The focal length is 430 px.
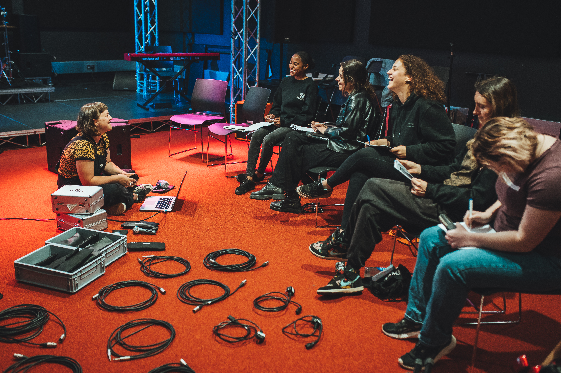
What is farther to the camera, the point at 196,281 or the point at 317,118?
the point at 317,118

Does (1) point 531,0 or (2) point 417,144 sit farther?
(1) point 531,0

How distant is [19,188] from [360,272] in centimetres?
336

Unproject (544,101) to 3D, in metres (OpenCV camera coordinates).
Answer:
(3.19, -1.02, 5.23)

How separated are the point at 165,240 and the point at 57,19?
29.8 ft

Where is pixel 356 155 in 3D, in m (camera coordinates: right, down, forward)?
(0.54, -0.22, 3.10)

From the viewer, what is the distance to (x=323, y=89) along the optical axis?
768 centimetres

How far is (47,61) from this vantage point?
852cm

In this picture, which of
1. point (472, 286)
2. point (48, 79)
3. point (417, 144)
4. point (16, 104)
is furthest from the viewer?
point (48, 79)

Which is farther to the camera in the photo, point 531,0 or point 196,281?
point 531,0

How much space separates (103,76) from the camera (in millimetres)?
11242

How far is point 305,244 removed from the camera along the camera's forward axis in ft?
10.7

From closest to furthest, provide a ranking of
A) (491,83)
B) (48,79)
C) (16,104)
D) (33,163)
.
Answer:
(491,83)
(33,163)
(16,104)
(48,79)

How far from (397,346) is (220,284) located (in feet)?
3.59

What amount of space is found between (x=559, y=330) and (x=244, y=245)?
2.01m

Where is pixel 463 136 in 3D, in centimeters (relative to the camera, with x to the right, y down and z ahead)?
(123, -34, 291)

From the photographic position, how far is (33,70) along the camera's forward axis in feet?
27.7

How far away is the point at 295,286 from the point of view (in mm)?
2707

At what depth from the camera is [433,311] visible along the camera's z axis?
1.90 meters

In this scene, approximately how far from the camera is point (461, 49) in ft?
19.1

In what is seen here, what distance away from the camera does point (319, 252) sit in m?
3.05

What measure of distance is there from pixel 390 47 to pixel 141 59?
4065mm

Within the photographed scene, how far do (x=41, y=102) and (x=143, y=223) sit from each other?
556 centimetres
